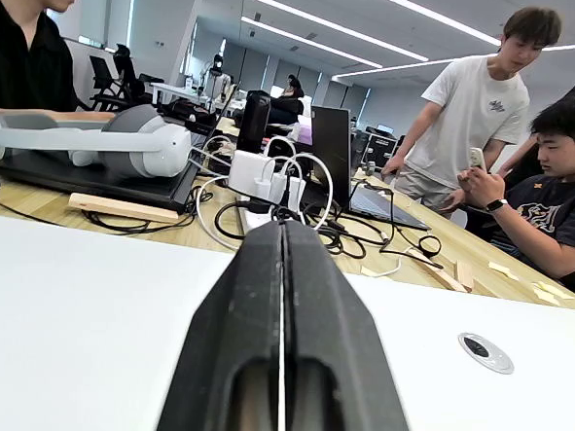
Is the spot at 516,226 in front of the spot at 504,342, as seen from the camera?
no

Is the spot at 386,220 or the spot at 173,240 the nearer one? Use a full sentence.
Of the spot at 386,220 and the spot at 173,240, the lower depth value goes to the spot at 173,240.

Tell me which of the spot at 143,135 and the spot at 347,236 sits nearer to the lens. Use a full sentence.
Between the spot at 143,135 and the spot at 347,236, the lens is nearest to the spot at 143,135.

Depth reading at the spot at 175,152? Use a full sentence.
Relative to the camera, the spot at 175,152 sits at a depth of 0.467 metres.

